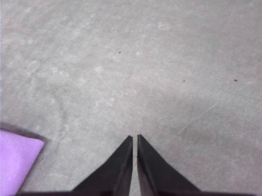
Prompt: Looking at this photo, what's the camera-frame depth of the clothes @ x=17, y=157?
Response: The camera is separated from the clothes @ x=17, y=157 by 0.272 m.

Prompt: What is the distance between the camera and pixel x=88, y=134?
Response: The camera is separated from pixel x=88, y=134 by 0.306 m.

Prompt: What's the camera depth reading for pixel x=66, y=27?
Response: Relative to the camera, pixel x=66, y=27 sits at a depth of 0.438 m.

